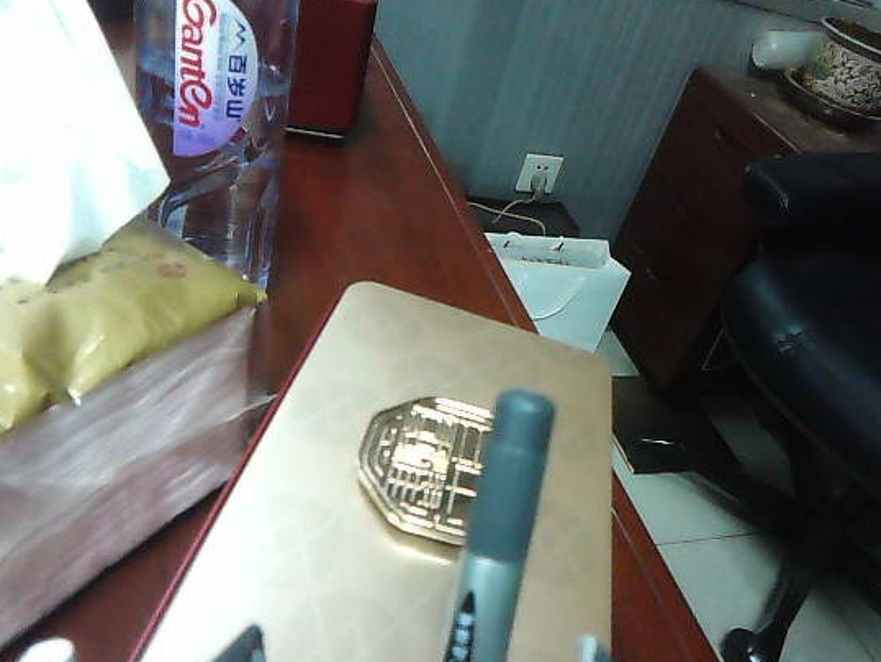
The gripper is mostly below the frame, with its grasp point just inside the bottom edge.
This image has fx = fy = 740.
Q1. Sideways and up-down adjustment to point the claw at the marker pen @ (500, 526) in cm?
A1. right by 1.0 cm, up by 1.3 cm

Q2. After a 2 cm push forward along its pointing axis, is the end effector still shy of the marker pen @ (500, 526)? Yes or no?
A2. no

